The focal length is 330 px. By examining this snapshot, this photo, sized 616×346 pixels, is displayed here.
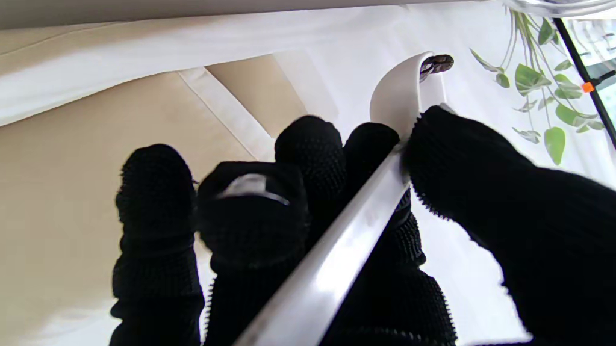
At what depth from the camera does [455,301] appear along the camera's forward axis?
0.430 metres

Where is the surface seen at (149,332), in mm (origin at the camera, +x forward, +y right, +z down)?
(96, -46, 47)

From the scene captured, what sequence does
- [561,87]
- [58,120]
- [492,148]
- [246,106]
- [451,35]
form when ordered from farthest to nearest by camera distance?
[561,87]
[451,35]
[246,106]
[58,120]
[492,148]

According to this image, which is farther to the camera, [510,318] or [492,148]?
[510,318]

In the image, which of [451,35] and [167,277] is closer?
[167,277]

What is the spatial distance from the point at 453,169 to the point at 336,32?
472 mm

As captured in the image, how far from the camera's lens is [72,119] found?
1.061ft

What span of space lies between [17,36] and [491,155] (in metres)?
0.436

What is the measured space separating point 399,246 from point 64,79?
36.7 centimetres

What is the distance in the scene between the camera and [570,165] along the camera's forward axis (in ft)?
2.092

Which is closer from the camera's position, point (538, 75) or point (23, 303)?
point (23, 303)

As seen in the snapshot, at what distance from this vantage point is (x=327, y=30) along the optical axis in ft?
1.608

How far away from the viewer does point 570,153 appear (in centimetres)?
65.2

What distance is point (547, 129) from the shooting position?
0.646m

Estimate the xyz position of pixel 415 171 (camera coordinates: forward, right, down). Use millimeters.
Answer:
(85, 27, 0)

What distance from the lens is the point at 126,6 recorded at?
352mm

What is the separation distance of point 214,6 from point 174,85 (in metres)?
0.120

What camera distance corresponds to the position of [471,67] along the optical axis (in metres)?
0.604

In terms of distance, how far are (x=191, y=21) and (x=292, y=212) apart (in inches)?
16.12

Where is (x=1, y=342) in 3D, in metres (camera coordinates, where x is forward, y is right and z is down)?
(0.252, -0.239, 0.132)

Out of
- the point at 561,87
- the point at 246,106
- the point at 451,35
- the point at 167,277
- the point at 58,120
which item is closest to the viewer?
the point at 167,277

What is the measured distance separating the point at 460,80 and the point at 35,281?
0.638 m

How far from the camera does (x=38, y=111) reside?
1.029ft
